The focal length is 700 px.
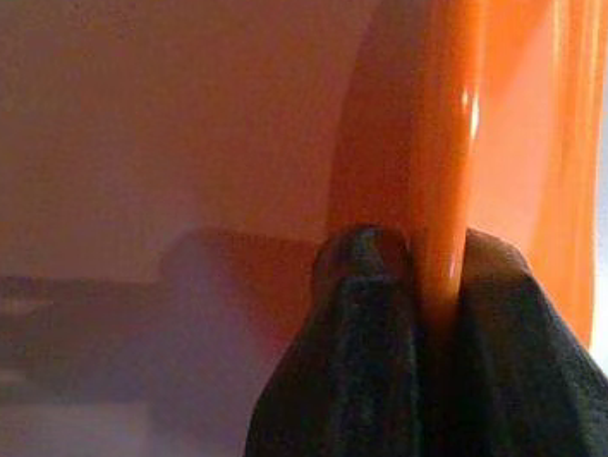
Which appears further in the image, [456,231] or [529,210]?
[529,210]

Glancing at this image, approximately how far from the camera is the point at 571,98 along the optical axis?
19.6cm

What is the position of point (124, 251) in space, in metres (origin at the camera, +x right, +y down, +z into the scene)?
(-0.030, 0.004, 0.118)

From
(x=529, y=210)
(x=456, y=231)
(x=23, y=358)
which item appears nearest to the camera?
(x=456, y=231)

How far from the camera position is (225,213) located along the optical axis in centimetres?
13.3

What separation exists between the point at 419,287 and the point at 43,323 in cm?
6.2

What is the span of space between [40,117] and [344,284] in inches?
2.59

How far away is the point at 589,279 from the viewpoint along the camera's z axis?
0.228 metres

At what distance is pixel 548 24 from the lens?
17.8cm

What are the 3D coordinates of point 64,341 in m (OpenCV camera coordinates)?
(-0.036, 0.017, 0.111)

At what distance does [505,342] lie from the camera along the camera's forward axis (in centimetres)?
6.6

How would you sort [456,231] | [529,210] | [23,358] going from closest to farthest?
[456,231]
[23,358]
[529,210]

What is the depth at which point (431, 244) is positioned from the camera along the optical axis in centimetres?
7.4

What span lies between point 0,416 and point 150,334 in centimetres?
2.5

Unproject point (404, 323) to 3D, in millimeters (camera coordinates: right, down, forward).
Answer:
(10, 9, 70)

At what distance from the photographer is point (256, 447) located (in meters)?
0.065

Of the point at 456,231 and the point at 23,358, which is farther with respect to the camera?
the point at 23,358

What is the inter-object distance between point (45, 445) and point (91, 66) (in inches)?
2.43

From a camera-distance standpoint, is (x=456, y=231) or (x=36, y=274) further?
(x=36, y=274)

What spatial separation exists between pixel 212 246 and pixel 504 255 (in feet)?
0.218

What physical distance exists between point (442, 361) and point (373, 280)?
0.011m

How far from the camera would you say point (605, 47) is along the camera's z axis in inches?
8.09

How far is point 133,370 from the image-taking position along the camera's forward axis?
4.58 inches
